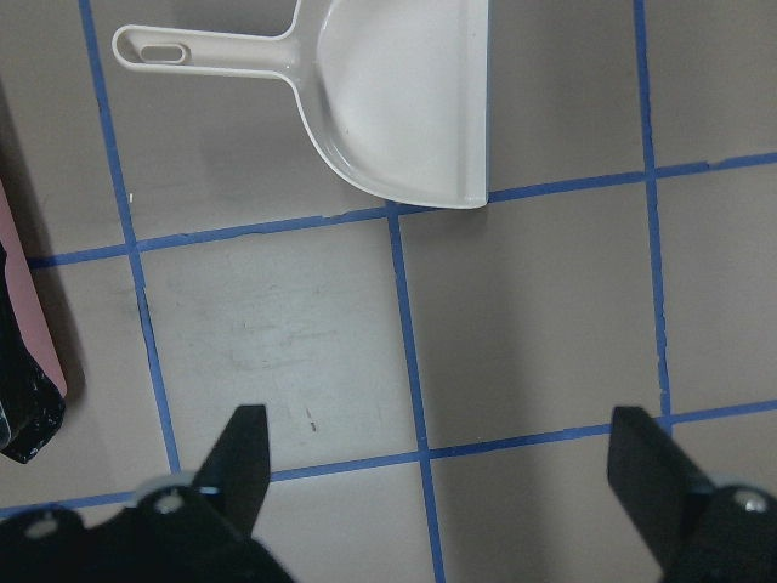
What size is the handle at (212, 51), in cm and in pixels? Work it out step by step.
Actual span ≈ 14.1 cm
Endpoints: (113, 48), (298, 55)
Span in pixels = sqrt((298 - 113)^2 + (55 - 48)^2) = 185 px
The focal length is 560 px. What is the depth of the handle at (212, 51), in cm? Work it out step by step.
Depth = focal length * actual span / span in pixels = 560 * 14.1 / 185 = 42.7 cm
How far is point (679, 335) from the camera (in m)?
0.536
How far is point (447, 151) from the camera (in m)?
0.501
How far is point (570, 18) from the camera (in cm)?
52.0
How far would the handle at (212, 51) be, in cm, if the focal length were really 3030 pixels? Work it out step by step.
Depth = focal length * actual span / span in pixels = 3030 * 14.1 / 185 = 230.9 cm
